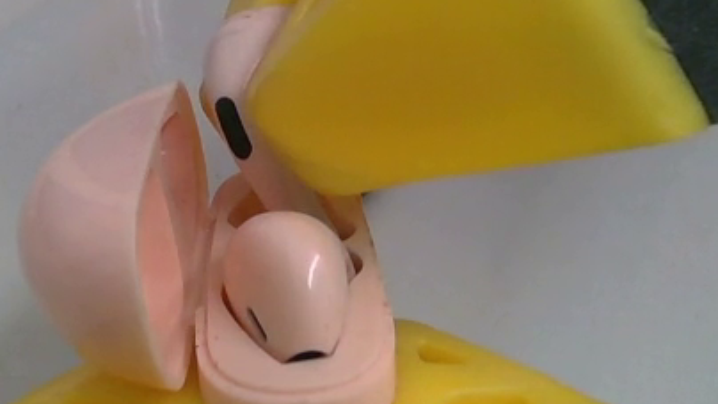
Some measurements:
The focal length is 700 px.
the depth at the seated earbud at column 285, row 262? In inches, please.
3 in

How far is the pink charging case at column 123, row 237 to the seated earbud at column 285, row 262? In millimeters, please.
16 mm

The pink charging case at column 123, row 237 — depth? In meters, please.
0.06 m

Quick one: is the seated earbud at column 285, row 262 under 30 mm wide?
yes

